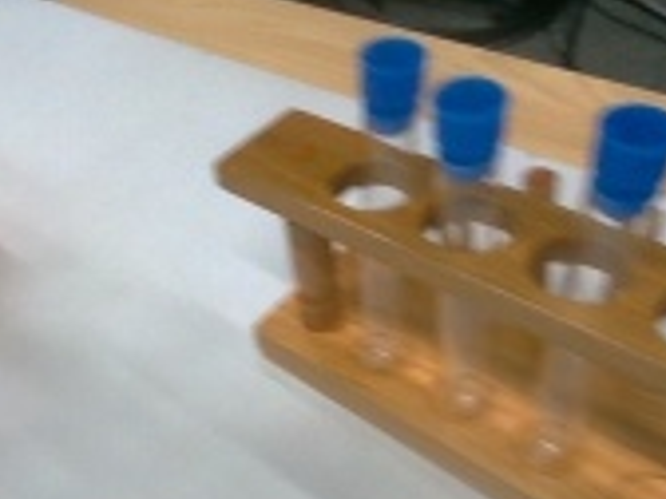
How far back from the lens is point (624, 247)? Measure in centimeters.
Depth: 18.7cm.
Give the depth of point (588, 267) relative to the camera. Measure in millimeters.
211mm, roughly.
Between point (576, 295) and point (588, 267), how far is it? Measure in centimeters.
About 0.7cm, straight-line.
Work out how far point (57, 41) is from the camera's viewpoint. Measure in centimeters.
51.3cm or so.
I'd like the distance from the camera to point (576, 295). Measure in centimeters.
The depth is 21.0cm.
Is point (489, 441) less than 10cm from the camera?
No.
